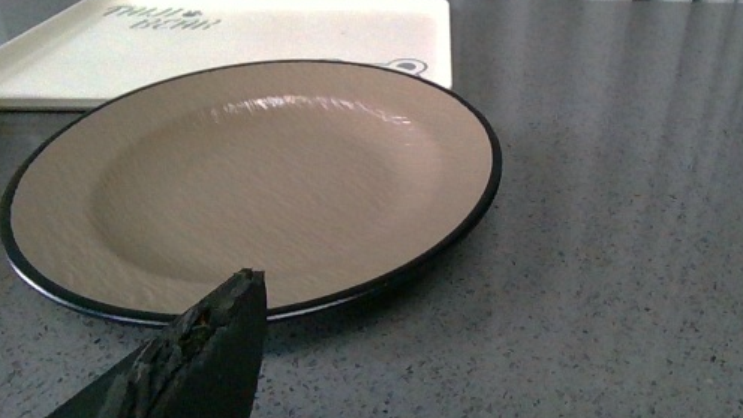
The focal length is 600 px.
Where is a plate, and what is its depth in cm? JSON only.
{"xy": [252, 179], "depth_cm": 32.2}
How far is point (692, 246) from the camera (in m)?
0.312
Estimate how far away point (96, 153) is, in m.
0.297
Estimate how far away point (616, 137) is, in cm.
41.6
